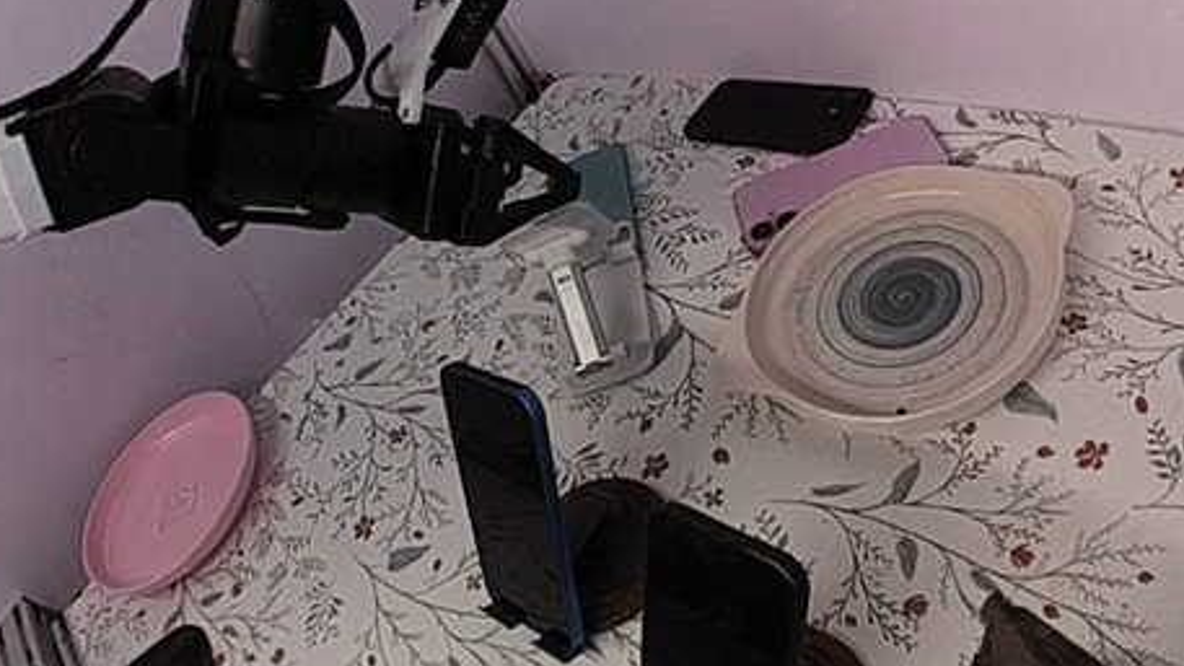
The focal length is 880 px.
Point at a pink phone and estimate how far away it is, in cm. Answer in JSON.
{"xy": [768, 206], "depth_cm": 58.7}
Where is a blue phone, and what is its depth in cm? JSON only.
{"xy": [496, 415], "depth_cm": 38.5}
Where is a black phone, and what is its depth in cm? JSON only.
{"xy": [801, 117], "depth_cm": 64.2}
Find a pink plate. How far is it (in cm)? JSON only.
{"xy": [167, 504], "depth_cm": 66.0}
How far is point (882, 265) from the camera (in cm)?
49.6
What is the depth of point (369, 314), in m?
0.733
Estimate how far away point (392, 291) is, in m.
0.742
